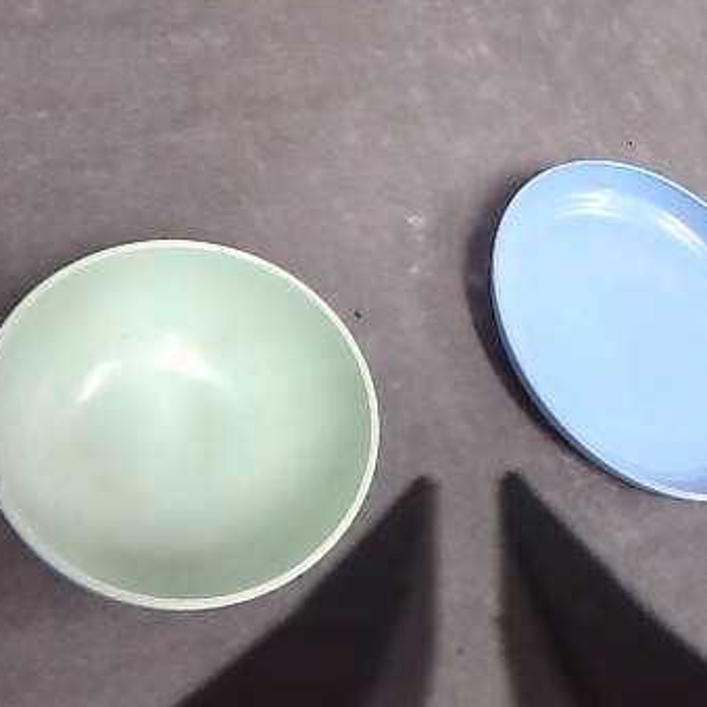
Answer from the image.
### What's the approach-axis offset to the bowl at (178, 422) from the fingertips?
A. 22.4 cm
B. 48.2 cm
A. 22.4 cm

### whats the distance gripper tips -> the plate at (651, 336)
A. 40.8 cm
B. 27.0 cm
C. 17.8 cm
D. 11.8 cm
A. 40.8 cm

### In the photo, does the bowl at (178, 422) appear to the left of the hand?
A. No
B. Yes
B. Yes

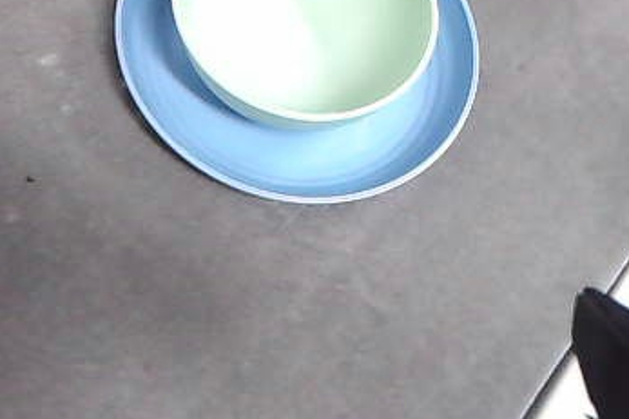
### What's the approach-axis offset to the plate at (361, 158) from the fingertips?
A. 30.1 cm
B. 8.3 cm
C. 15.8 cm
A. 30.1 cm

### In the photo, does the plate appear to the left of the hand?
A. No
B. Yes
A. No

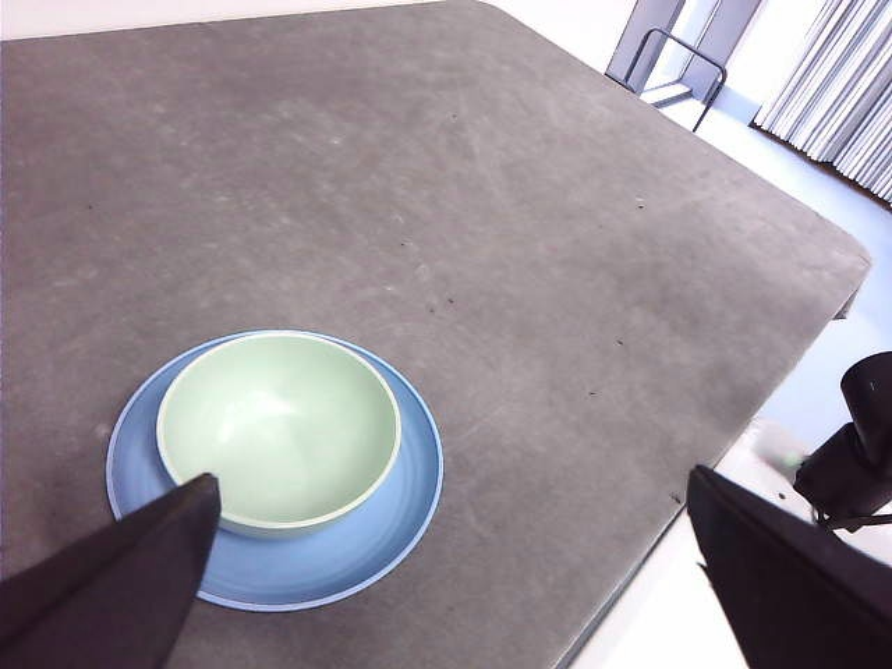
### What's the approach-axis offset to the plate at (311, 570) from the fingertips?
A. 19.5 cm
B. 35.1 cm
A. 19.5 cm

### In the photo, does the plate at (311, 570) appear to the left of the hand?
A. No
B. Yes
B. Yes

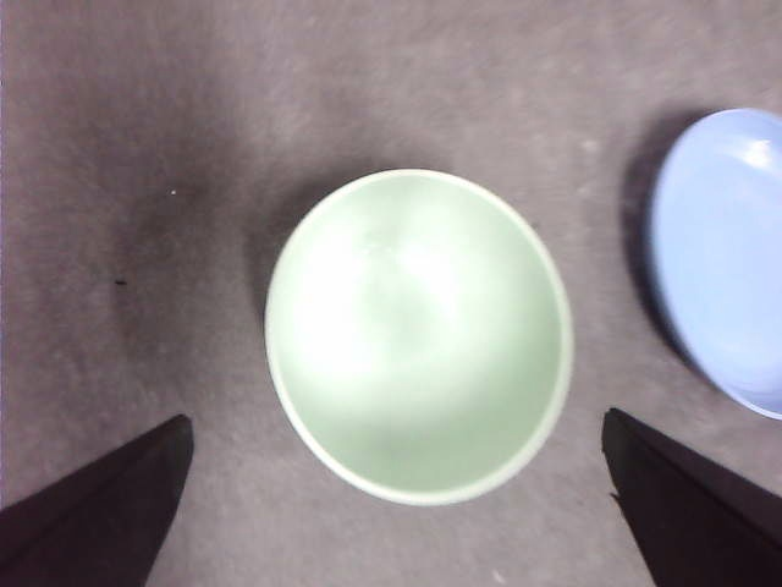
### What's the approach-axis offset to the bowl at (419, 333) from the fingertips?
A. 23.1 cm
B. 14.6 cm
B. 14.6 cm

